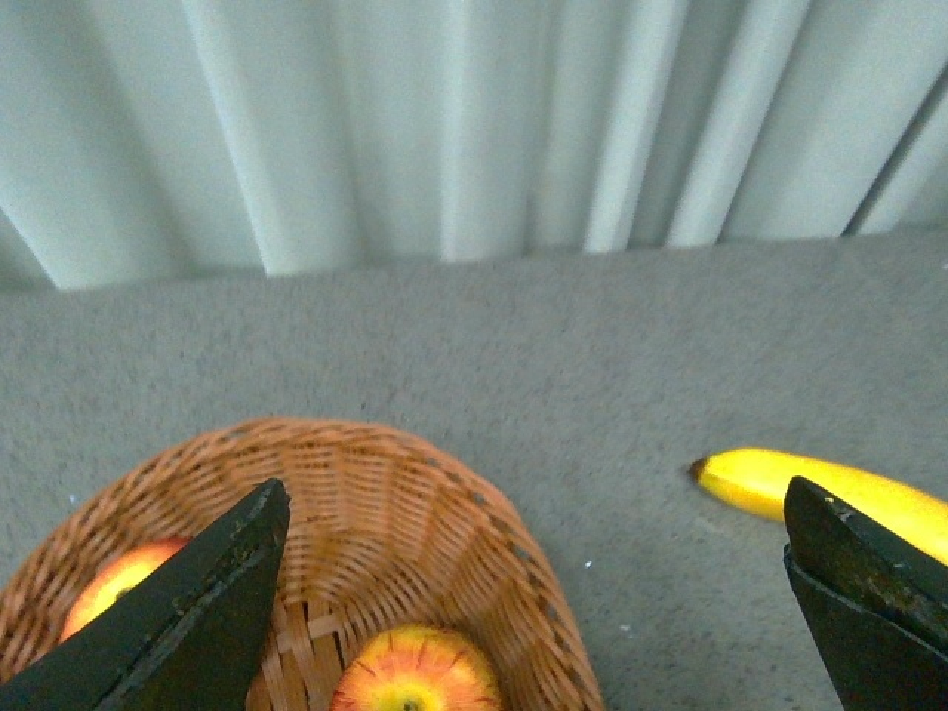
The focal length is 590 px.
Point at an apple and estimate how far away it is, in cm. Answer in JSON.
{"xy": [416, 667], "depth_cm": 21.4}
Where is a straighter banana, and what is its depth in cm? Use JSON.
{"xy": [748, 480], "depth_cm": 32.3}
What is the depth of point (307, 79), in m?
0.38
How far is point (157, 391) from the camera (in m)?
0.39
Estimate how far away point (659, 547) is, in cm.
32.7
